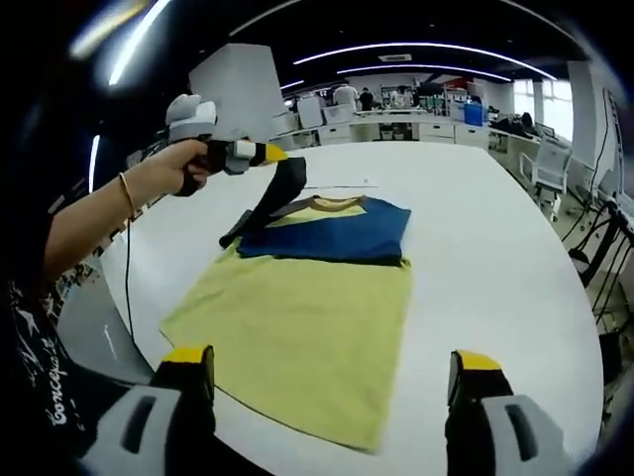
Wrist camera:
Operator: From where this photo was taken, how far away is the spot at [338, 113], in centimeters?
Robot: Roughly 198.5 cm from the viewpoint.
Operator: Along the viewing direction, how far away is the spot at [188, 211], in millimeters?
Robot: Estimated at 735 mm.
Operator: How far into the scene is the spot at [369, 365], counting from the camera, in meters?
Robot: Somewhere near 0.186 m.
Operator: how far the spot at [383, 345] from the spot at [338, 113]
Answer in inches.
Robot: About 96.7 in, straight-line.
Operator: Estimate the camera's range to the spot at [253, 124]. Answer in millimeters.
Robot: The depth is 2451 mm.
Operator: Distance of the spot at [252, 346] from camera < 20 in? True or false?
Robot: True
